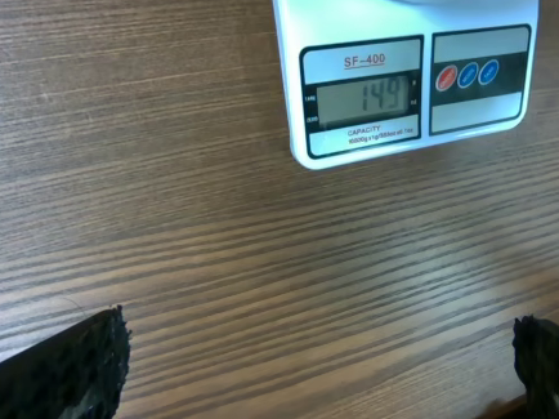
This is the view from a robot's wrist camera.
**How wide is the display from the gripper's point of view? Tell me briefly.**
My estimate is 1.9 centimetres.

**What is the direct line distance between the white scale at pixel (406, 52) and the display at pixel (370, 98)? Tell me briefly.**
I'd say 3.0 centimetres.

